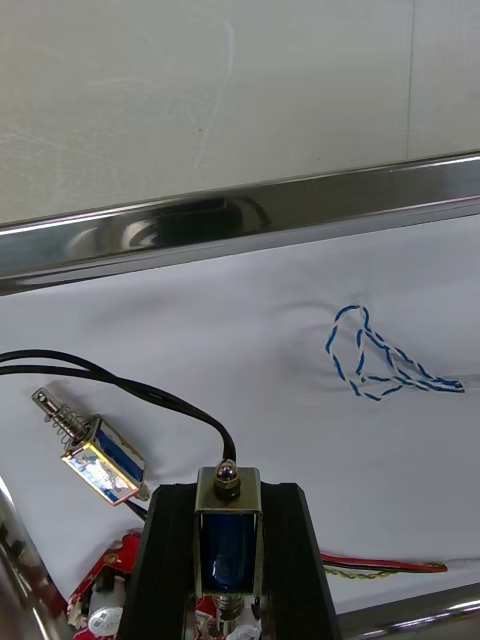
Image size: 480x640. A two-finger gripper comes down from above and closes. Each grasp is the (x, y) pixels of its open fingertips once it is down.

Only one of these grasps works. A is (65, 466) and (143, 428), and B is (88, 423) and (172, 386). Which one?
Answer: A

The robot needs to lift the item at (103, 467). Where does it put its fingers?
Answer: [[52, 460], [128, 410]]

